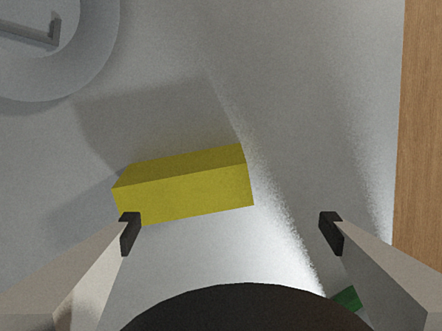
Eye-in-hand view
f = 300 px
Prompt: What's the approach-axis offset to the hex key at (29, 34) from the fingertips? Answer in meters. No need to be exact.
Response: Roughly 0.14 meters.

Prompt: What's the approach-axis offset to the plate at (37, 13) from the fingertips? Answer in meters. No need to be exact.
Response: Roughly 0.14 meters.

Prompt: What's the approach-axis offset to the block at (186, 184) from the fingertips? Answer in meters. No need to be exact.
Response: Roughly 0.10 meters.

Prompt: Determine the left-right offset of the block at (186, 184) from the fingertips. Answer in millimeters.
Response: 29 millimeters left.

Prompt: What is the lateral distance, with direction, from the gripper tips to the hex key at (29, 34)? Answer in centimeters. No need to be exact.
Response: 15 centimeters left.

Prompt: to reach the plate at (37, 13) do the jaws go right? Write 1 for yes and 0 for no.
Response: 0

